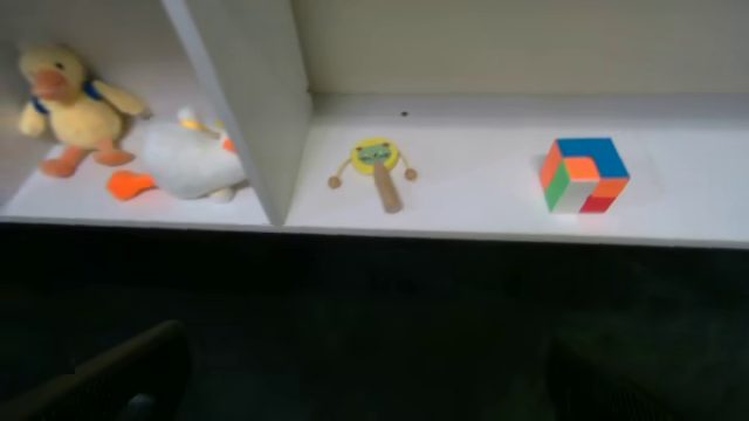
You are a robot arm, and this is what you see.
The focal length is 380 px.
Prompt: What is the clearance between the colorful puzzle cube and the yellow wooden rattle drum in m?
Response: 0.122 metres

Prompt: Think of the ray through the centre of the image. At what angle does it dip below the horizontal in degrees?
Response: 54 degrees

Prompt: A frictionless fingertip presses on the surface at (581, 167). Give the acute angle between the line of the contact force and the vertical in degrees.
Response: 2 degrees

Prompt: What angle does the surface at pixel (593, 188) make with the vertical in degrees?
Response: 1 degree

